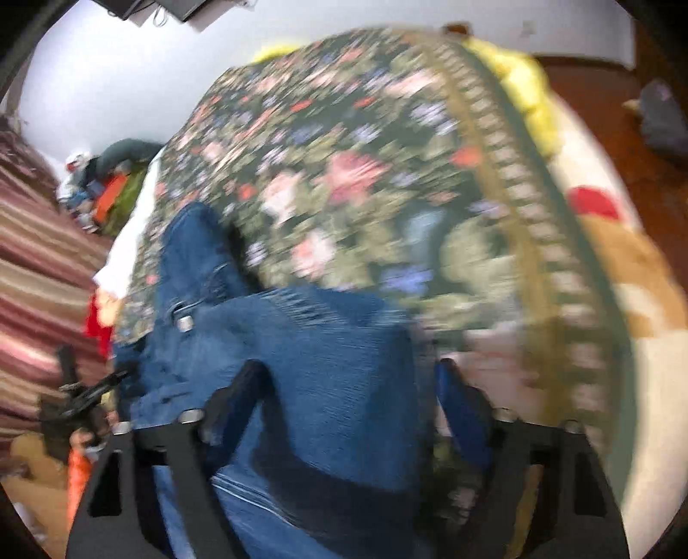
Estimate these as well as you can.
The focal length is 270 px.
> In this picture, how far from the camera is the bedspread located at column 365, row 172? (in centimetres) Number only.
18
